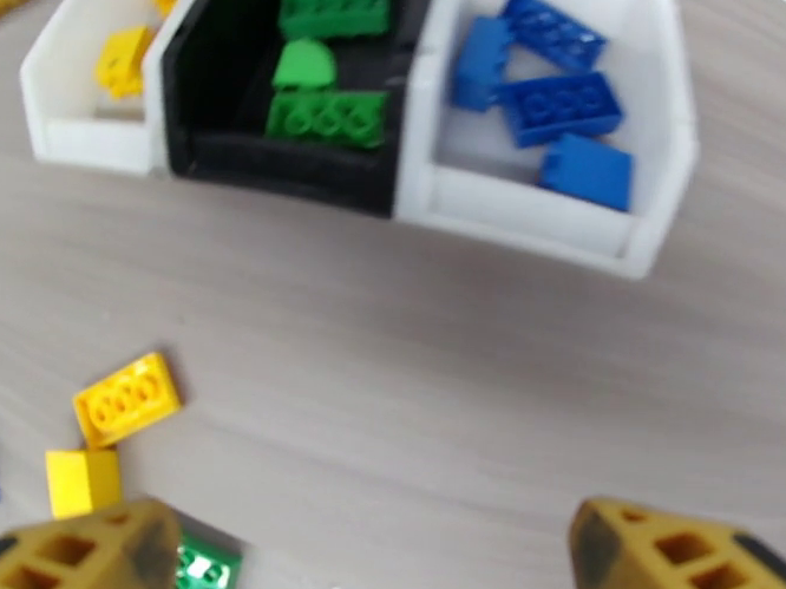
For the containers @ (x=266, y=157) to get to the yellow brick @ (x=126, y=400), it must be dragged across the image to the left.
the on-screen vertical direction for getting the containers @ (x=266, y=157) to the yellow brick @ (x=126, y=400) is down
